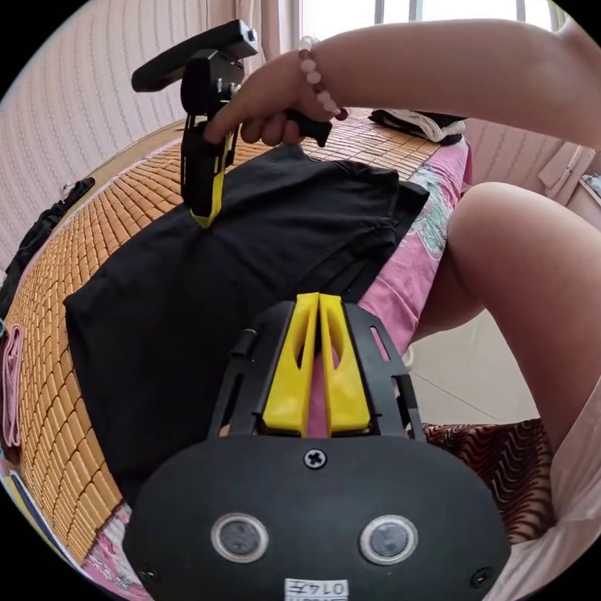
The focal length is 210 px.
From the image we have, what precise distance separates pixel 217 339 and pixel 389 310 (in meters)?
0.159

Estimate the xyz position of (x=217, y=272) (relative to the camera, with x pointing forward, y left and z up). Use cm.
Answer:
(20.8, 8.6, 2.9)

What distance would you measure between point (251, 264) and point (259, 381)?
0.155 meters

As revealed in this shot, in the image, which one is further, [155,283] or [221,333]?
[155,283]

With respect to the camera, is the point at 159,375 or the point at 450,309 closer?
the point at 159,375

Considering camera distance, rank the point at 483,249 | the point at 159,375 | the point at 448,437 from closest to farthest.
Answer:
the point at 159,375, the point at 483,249, the point at 448,437

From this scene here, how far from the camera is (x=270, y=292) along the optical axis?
19.2 cm

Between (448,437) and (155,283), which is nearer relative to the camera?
(155,283)

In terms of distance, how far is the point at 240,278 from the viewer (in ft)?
0.660

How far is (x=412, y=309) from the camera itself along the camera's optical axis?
206 mm

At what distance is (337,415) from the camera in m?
0.063

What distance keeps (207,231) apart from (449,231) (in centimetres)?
35.4

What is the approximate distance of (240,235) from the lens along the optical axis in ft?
0.761

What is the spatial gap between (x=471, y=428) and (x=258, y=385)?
0.400 m

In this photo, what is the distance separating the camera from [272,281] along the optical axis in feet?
0.649

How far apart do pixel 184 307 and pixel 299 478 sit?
19.1 cm

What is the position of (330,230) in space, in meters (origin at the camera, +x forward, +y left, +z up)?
(0.228, -0.033, 0.080)

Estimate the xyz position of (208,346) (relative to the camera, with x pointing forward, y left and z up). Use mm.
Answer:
(169, 79, -39)

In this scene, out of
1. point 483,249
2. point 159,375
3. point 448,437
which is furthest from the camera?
point 448,437

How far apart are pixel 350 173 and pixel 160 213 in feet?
1.114

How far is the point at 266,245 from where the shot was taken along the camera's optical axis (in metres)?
0.222

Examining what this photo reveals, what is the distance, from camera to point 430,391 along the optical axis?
2.010ft

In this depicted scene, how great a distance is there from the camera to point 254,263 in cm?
21.0
